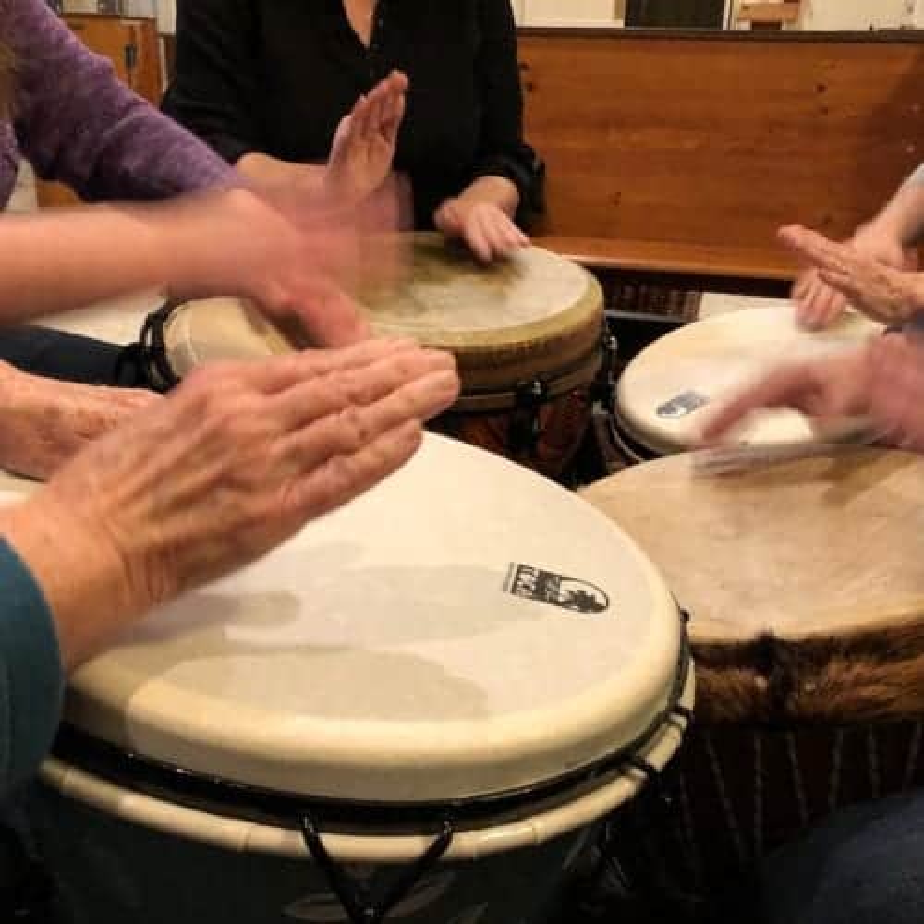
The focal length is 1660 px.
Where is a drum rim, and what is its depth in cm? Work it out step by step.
Location: (396, 839)
Edges: (47, 784), (656, 784)
Size in the image = 656 - 47 = 609 px
True size ~ 33.9 cm
Distance from the camera = focal length * true size / size in the image = 1660 * 33.9 / 609 = 92.4 cm
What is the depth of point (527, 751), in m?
0.920
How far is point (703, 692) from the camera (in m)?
1.063
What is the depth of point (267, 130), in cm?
183.7
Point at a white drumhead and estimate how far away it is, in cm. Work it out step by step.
Location: (721, 374)
Edges: (618, 411), (873, 322)
Size in the image = sqrt((873 - 618)**2 + (411 - 322)**2) = 270 px
True size ~ 23.6 cm
Distance from the camera = focal length * true size / size in the image = 1660 * 23.6 / 270 = 145.1 cm
